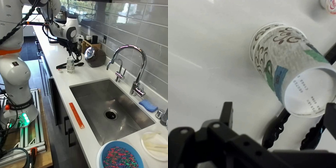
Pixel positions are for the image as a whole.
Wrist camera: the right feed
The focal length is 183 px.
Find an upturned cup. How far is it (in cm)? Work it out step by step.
Location: (297, 64)
Opposite edges: (271, 89), (316, 49)
Apparent span = √((316 - 271)² + (89 - 49)²) = 60 px
Real span ≈ 6.5 cm
Depth = focal length · real span / apparent span = 183 · 6.5 / 60 = 19.8 cm
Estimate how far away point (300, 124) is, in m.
0.396
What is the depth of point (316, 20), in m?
0.290
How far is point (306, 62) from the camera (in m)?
0.177
